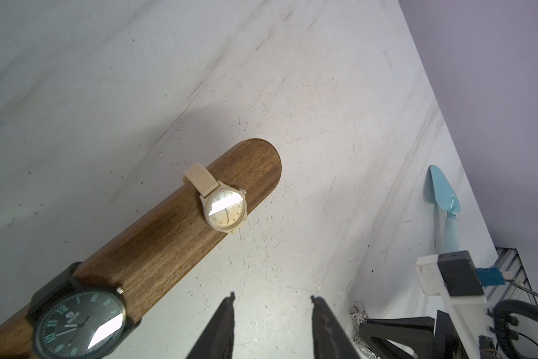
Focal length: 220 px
For an arm entering from the right edge of the camera's view, which of the black round strap watch at column 76, row 328 or the beige round strap watch at column 225, row 206 is first in line? Answer: the beige round strap watch
Is a right pan the correct fix for the black round strap watch at column 76, row 328 being off-centre? Answer: no
If you convert top-origin pixel y to y-up coordinates using y' = height - y, which has the larger y', the beige round strap watch at column 225, row 206 or the black round strap watch at column 76, row 328? Answer: the beige round strap watch
Suppose the stand at column 160, row 244 gets nudged to the left in the picture; would it end up more centred? Answer: no
